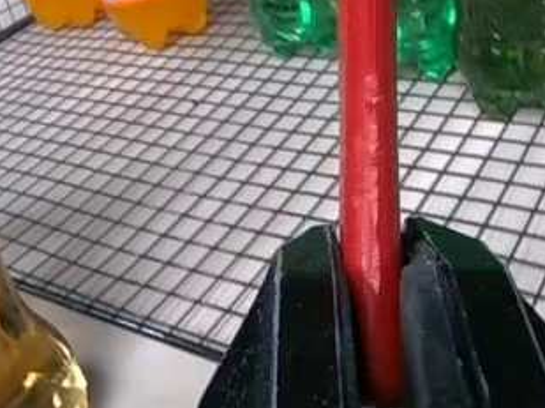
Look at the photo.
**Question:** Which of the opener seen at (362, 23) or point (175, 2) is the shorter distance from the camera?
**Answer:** the opener seen at (362, 23)

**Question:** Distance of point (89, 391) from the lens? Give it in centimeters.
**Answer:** 22.7 cm

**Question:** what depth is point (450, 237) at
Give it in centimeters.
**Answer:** 8.5 cm

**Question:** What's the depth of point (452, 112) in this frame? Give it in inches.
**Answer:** 11.8 in

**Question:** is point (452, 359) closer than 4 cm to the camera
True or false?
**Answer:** false

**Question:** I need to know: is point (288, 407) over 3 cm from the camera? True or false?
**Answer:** true

